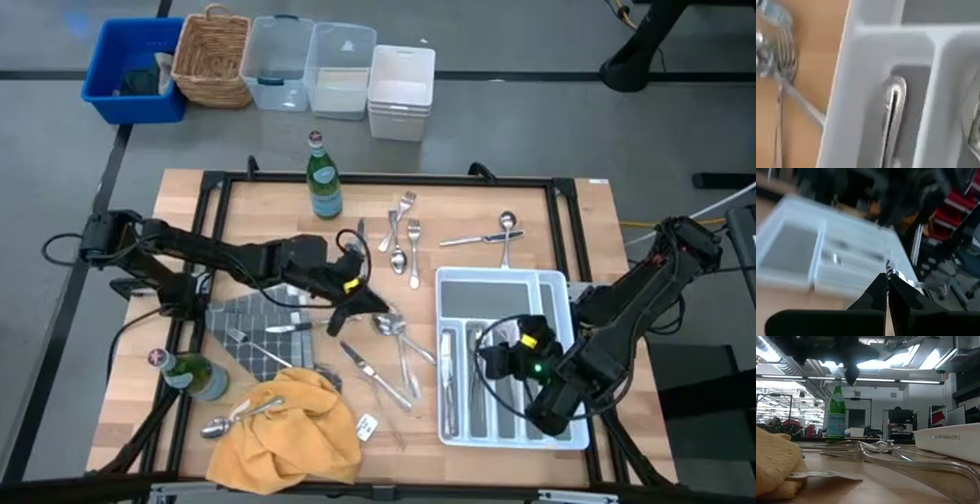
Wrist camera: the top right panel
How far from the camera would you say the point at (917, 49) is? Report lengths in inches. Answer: I'd say 9.8 in.
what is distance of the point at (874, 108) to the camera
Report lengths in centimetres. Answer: I'd say 27.0 cm.
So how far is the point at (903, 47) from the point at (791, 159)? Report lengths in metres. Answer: About 0.135 m.
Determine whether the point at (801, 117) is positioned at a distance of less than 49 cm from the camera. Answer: yes
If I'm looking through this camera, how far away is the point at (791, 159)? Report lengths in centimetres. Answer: The camera is 30.5 cm from the point at (791, 159).
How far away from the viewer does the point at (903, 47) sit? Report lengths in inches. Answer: Maybe 10.0 in.
